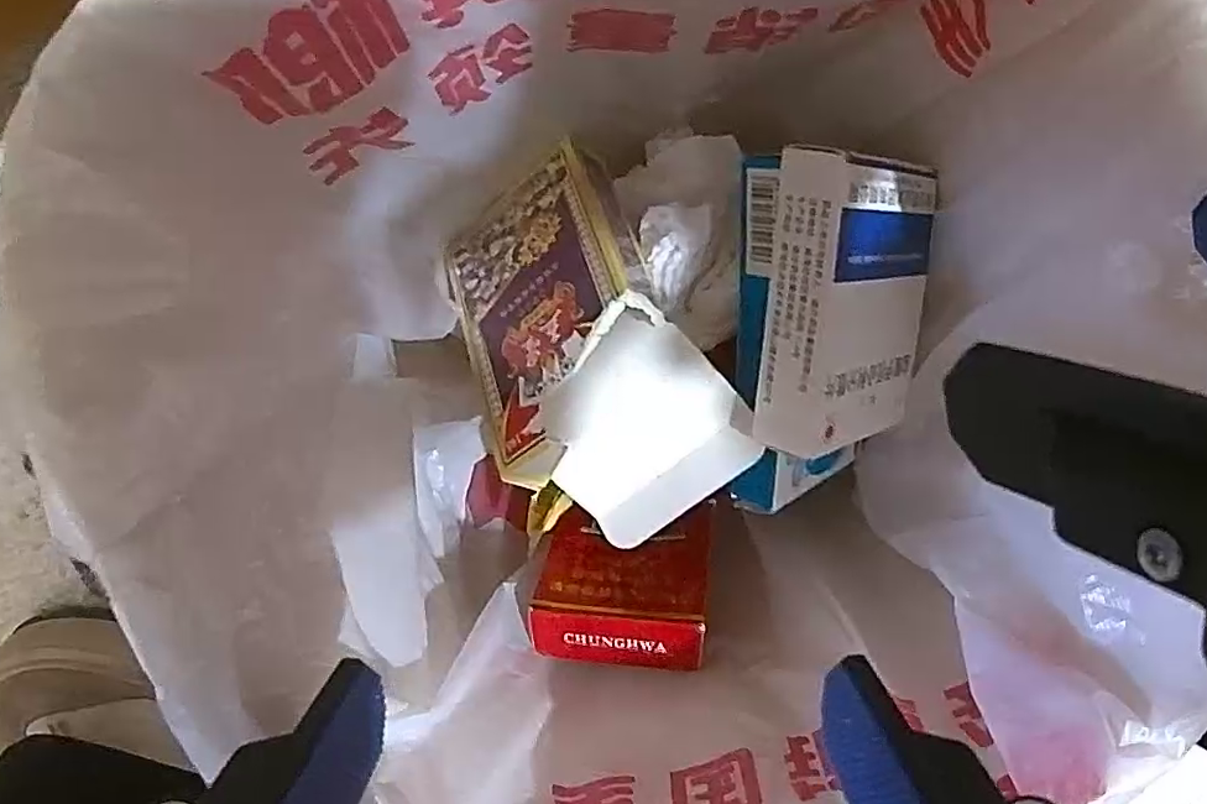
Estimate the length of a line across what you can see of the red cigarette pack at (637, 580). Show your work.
Real size ≈ 5.4 cm
Opposite edges: (541, 574), (706, 586)
Apparent size = sqrt((706 - 541)^2 + (586 - 574)^2) = 165 px
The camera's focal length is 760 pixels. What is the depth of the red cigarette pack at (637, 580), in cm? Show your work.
Distance = focal length * real size / apparent size = 760 * 5.4 / 165 = 24.9 cm
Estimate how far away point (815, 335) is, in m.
0.19
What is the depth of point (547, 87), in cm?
16.7
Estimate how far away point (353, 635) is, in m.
0.15
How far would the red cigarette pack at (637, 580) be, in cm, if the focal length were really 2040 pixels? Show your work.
Distance = focal length * real size / apparent size = 2040 * 5.4 / 165 = 66.8 cm
